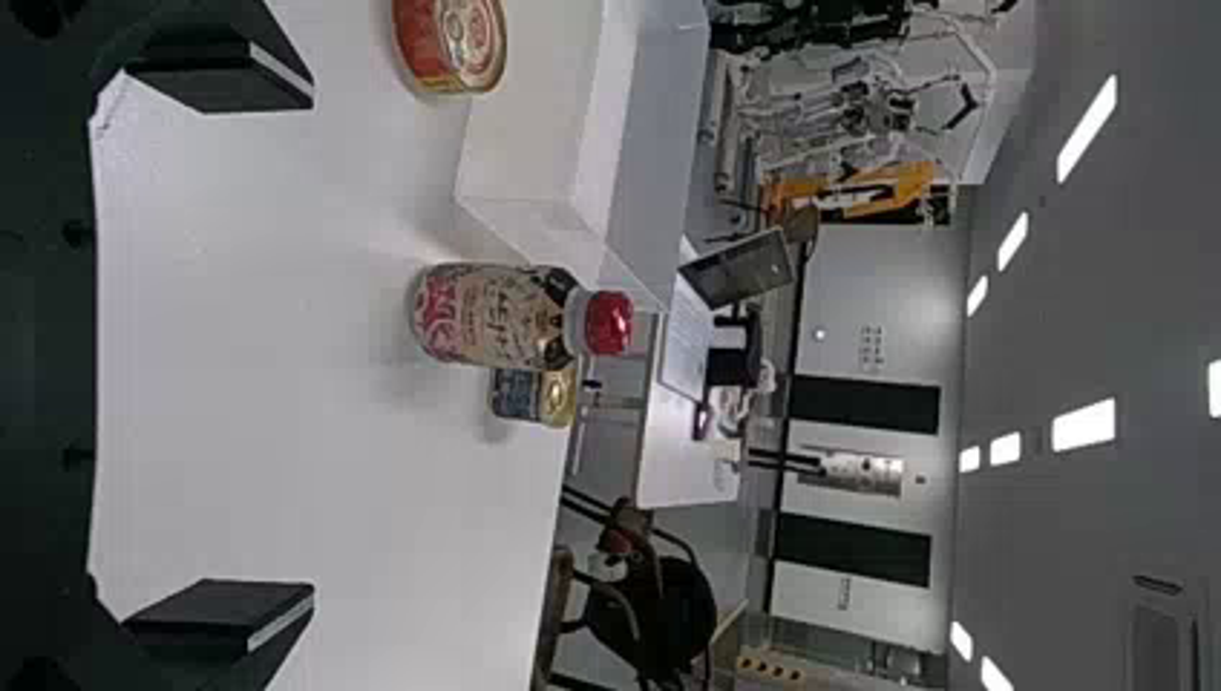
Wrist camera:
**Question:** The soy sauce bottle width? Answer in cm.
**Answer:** ~6cm.

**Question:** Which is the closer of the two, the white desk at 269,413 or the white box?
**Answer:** The white desk.

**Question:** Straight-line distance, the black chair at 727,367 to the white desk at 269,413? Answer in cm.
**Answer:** ~139cm.

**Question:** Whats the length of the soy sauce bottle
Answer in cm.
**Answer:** ~13cm.

